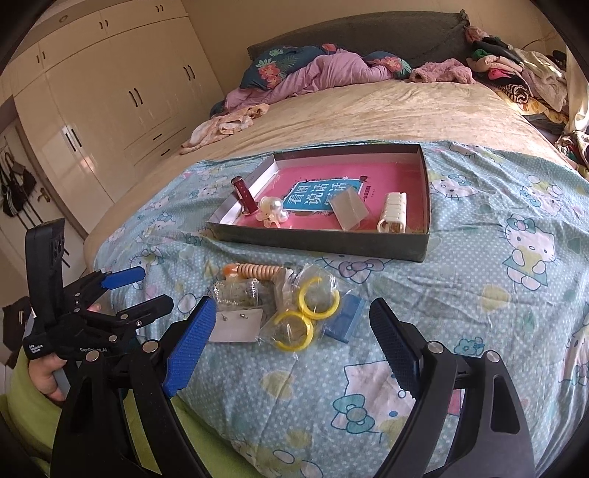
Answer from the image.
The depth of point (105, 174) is 59.3 in.
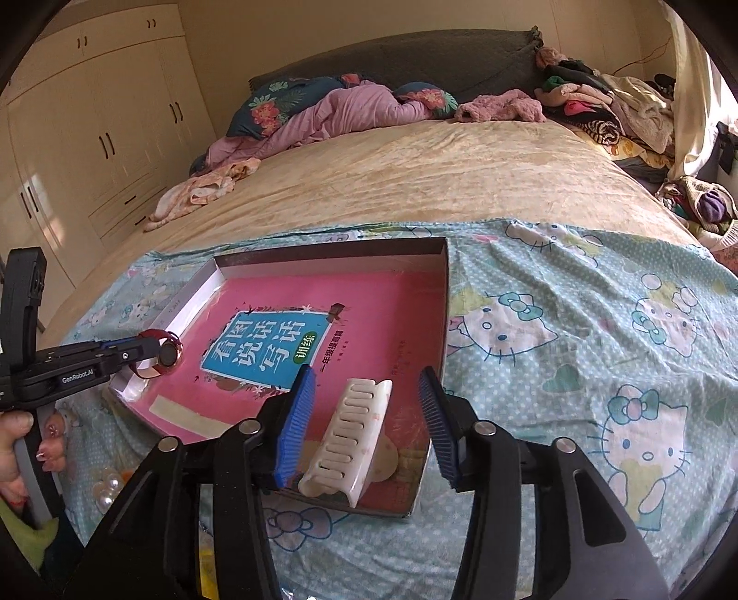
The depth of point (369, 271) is 11.4 in.
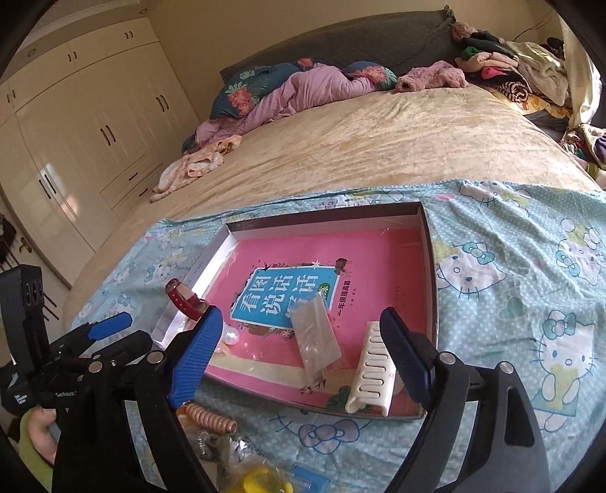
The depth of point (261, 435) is 5.9 in.
